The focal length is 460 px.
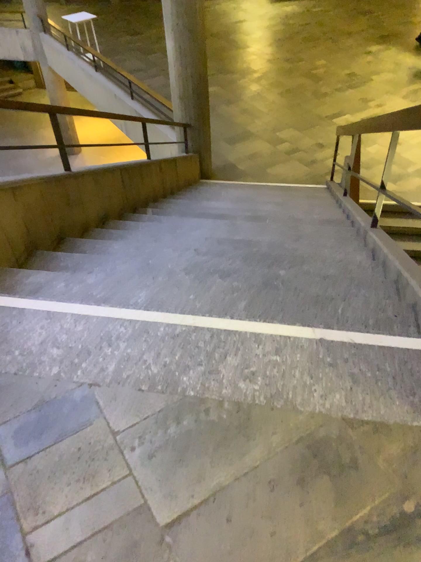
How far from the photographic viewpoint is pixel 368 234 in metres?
3.11

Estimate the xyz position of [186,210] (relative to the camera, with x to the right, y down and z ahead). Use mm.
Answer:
(-209, -579, 4176)

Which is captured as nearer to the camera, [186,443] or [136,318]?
[186,443]

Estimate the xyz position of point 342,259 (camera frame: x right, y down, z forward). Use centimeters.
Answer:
(79, -10, 277)

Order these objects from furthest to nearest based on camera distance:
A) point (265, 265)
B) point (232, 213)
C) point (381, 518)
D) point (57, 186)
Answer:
point (232, 213) > point (57, 186) > point (265, 265) > point (381, 518)

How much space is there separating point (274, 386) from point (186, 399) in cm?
28

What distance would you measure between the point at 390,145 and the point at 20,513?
2771 millimetres

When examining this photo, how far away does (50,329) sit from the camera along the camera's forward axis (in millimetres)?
1716

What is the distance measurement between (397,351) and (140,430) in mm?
891

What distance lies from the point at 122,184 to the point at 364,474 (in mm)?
3218

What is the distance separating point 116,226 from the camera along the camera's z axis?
11.4 ft

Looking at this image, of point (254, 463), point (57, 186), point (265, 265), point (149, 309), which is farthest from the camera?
point (57, 186)

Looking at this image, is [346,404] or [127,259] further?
[127,259]

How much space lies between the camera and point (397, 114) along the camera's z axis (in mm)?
2879

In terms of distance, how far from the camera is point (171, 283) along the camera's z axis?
2.24 m

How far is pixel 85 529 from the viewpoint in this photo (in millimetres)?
1192

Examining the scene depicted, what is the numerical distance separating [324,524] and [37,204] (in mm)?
2141

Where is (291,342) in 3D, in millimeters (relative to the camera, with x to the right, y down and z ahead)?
(290, 238, 1636)

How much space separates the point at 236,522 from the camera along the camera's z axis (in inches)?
46.8

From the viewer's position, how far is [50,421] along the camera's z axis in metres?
1.42

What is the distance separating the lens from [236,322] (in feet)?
5.69

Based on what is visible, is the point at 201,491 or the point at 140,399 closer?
the point at 201,491

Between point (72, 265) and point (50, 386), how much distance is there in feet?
3.39
